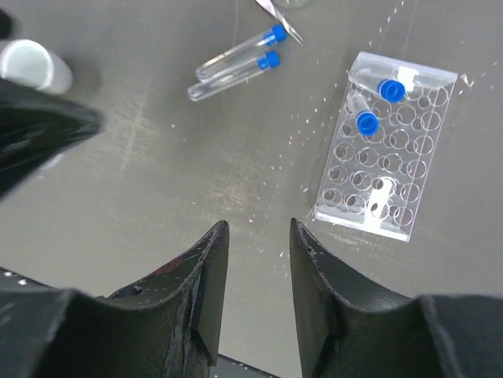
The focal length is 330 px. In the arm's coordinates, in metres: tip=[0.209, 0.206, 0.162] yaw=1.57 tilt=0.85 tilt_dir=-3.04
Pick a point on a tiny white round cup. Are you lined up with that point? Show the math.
Tiny white round cup: pixel (28, 64)
Going straight down, the gripper lands at: (279, 201)
Offset right in the picture: about -0.210 m
Offset up in the picture: about 0.115 m
Picture right, in the arm's axes = (cos(yaw), sin(yaw)) = (cos(1.57), sin(1.57)) = (0.001, 1.000)
Picture up, in the arm's axes = (-sin(yaw), cos(yaw)) = (-1.000, 0.001)
Move = offset right * picture right + offset up * picture up = -0.210 * (0.001, 1.000) + 0.115 * (-1.000, 0.001) = (-0.115, -0.210) m
Goal = tip + move = (0.209, 0.206) + (-0.115, -0.210) = (0.094, -0.004) m
Length of the move = sqrt((-0.115)^2 + (-0.210)^2) = 0.239 m
Lined up (within 0.02 m)? 0.239 >= 0.02, so no
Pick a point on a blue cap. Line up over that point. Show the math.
Blue cap: pixel (366, 121)
Going straight down, the gripper lands at: (279, 201)
Offset right in the picture: about 0.060 m
Offset up in the picture: about 0.059 m
Picture right, in the arm's axes = (cos(yaw), sin(yaw)) = (cos(1.57), sin(1.57)) = (0.001, 1.000)
Picture up, in the arm's axes = (-sin(yaw), cos(yaw)) = (-1.000, 0.001)
Move = offset right * picture right + offset up * picture up = 0.060 * (0.001, 1.000) + 0.059 * (-1.000, 0.001) = (-0.059, 0.060) m
Goal = tip + move = (0.209, 0.206) + (-0.059, 0.060) = (0.150, 0.266) m
Length of the move = sqrt((-0.059)^2 + 0.060^2) = 0.084 m
Lined up already (within 0.02 m)? 0.084 >= 0.02, so no
